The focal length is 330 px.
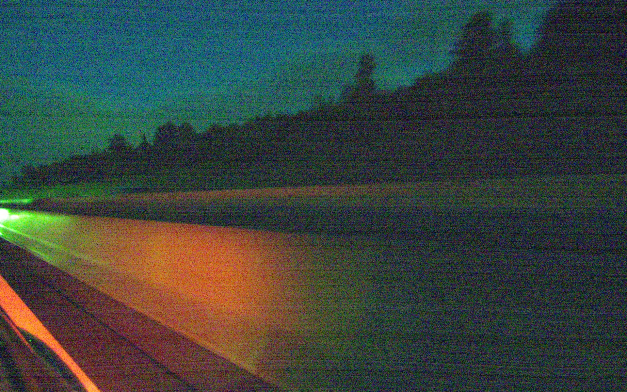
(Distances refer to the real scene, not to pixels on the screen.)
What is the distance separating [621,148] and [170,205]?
25530 millimetres

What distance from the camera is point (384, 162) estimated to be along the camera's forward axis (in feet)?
102

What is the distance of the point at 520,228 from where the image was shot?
10.2 feet

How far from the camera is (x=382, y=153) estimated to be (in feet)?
108

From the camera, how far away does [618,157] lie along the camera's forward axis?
63.2 feet

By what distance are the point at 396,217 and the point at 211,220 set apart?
3.25 metres

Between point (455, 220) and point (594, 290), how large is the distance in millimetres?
2010

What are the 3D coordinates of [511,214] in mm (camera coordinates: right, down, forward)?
(1992, 189, 3198)

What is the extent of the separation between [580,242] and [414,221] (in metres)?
1.51

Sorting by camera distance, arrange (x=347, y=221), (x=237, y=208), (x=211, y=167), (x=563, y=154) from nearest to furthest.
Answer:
(x=347, y=221) < (x=237, y=208) < (x=563, y=154) < (x=211, y=167)

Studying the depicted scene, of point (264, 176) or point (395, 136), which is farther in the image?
point (264, 176)

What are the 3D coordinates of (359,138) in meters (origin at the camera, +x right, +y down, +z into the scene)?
(6.19, -6.67, 39.42)

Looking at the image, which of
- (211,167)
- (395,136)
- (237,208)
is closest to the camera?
(237,208)

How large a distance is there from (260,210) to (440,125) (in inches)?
1235

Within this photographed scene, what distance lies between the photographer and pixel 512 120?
92.3 ft

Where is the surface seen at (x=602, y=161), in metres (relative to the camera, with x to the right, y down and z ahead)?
(17.52, -1.95, 19.42)

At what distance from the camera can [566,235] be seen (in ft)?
9.31

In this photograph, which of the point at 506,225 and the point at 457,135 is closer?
the point at 506,225

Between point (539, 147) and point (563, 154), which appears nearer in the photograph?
point (563, 154)

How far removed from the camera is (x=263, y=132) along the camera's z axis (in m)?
71.7

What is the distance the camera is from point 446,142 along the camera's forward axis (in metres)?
29.4

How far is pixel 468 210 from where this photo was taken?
11.4ft

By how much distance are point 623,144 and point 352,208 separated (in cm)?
2471
